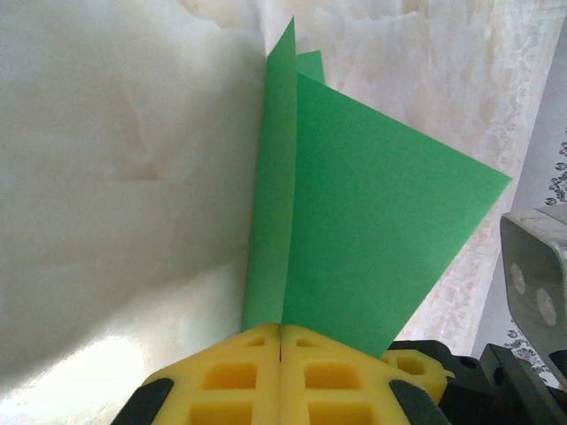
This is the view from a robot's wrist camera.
- the point at (x=152, y=173) distance from viewpoint: 9.0 cm.
- the point at (x=410, y=95) depth estimate: 19.2 cm.
- measured depth of the point at (x=235, y=221): 11.6 cm.
- camera-to-point at (x=310, y=298) distance: 10.4 cm.
- real distance the point at (x=410, y=95) to the point at (x=152, y=173): 15.7 cm.
- depth order the point at (x=383, y=40) vs the point at (x=159, y=33) - farther: The point at (x=383, y=40).
- the point at (x=216, y=181) depth (from camera): 10.6 cm.
